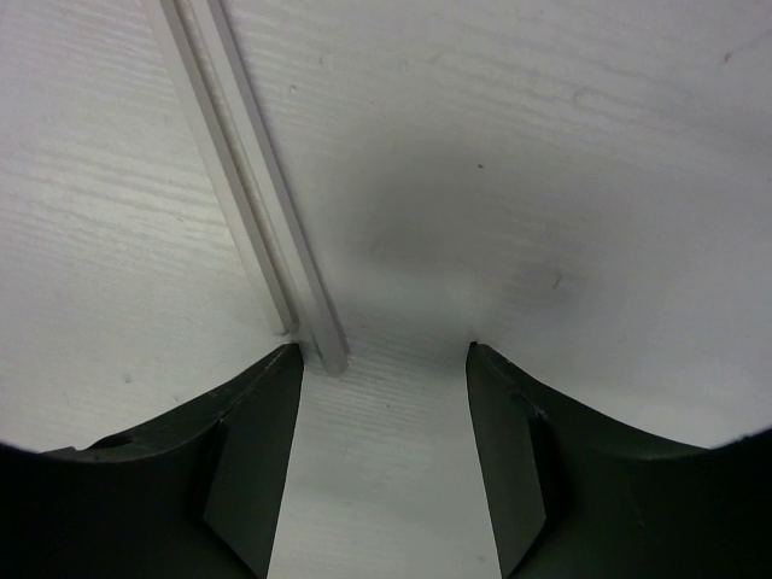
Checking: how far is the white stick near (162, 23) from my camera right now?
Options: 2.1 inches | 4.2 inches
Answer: 4.2 inches
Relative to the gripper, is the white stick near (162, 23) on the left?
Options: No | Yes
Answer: Yes
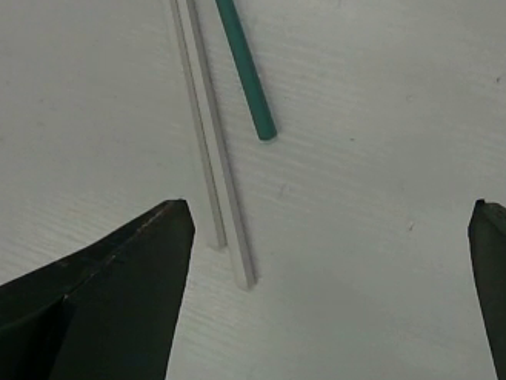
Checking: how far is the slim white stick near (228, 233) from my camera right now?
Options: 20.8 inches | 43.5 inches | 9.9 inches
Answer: 9.9 inches
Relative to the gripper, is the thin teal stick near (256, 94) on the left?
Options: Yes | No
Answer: Yes
